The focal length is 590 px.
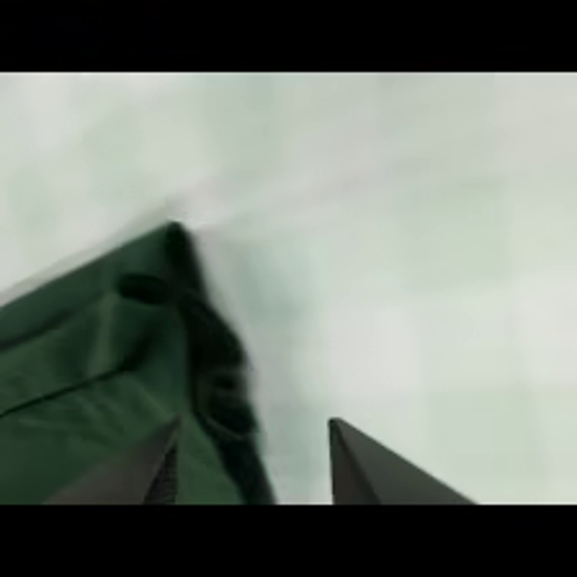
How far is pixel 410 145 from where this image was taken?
223 mm

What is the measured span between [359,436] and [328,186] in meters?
0.116

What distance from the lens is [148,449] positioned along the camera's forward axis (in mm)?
164

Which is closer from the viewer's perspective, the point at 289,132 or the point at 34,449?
the point at 289,132

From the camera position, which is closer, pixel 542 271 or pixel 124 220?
pixel 542 271

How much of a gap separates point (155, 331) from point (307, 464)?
0.359 feet

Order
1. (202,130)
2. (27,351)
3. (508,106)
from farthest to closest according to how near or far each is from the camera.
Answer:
1. (27,351)
2. (202,130)
3. (508,106)

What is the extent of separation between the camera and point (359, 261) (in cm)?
24.9

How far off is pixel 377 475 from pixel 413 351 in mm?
106

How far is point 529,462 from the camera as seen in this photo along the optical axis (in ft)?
0.757

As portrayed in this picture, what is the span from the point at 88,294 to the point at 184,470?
11.8 cm

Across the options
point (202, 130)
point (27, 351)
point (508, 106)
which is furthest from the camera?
point (27, 351)

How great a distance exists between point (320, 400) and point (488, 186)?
12.1 centimetres

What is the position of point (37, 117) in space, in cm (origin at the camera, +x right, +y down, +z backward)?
(-12.4, -11.8, -34.4)

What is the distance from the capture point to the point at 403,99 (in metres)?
0.220

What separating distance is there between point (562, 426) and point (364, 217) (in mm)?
109

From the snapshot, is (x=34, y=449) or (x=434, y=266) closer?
(x=434, y=266)

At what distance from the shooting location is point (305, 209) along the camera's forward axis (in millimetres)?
258

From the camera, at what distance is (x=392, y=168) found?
22.9cm

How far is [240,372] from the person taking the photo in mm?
305

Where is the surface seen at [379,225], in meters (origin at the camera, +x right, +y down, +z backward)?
(0.052, -0.039, -0.239)

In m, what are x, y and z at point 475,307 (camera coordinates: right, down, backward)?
(0.086, -0.005, -0.226)

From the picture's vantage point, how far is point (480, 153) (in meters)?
0.210
